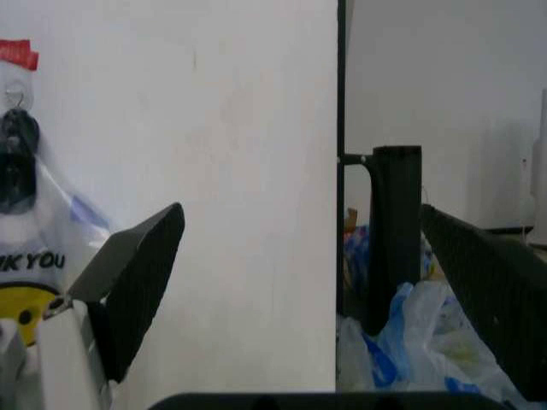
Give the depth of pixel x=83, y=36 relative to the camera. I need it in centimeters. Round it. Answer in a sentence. Relative to the camera, pixel x=83, y=36 sits at a depth of 42 cm.
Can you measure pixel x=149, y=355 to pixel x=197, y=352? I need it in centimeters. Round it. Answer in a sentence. As the crow flies, pixel x=149, y=355 to pixel x=197, y=352 is 8 cm.
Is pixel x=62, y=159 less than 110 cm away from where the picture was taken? yep
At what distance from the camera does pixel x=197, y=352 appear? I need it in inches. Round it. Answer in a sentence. From where the picture was taken, pixel x=197, y=352 is about 19 in away.
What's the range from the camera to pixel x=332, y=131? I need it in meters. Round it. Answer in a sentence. From the lens, pixel x=332, y=131 is about 0.49 m away.
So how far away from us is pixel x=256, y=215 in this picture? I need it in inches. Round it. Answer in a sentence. From the lens, pixel x=256, y=215 is about 19 in away.
